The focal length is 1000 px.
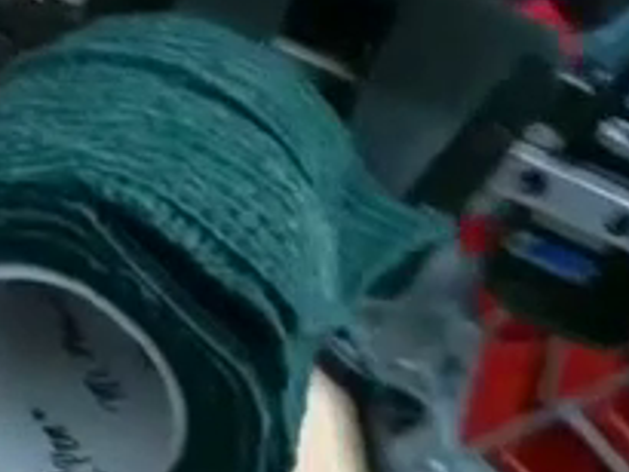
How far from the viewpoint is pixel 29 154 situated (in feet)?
0.33

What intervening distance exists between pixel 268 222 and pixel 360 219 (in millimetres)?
32

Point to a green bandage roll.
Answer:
[93, 289]

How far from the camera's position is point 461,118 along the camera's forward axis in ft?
0.56

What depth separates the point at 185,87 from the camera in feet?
0.39

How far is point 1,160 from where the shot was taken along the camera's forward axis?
99 mm

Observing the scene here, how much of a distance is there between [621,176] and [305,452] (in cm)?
49.1

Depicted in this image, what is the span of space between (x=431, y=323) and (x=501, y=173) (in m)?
3.48

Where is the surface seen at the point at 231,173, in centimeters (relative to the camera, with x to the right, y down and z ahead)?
(-0.9, -0.7, 10.8)

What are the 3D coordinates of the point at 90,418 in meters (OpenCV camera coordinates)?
(-0.025, 0.021, 0.109)

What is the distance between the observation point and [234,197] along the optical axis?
10.6 cm

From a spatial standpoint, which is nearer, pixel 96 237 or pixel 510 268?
pixel 96 237

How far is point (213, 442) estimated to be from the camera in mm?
104

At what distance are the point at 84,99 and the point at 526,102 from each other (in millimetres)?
89

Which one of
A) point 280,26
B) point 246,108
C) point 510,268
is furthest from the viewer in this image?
point 510,268

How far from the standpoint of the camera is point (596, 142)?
0.680 feet

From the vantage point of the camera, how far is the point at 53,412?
4.30 inches
